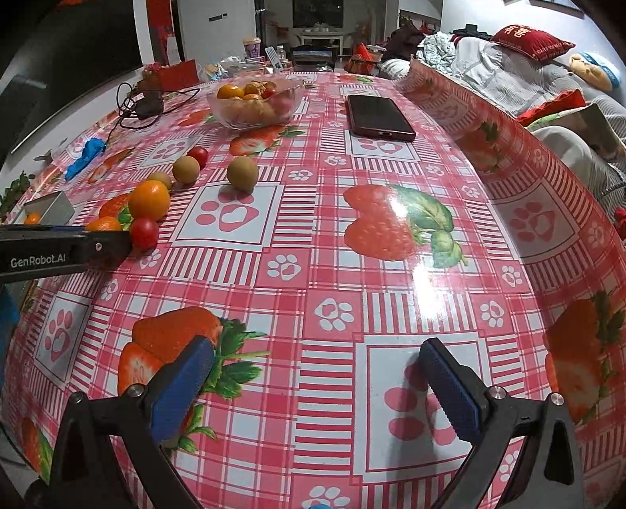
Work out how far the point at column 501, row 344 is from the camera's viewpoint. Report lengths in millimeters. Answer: 102 millimeters
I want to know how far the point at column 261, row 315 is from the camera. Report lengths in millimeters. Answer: 120 millimeters
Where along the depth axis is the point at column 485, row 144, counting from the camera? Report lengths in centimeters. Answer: 21.4 centimeters
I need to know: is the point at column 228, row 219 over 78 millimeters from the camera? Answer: yes
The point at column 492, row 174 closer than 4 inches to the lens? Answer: no
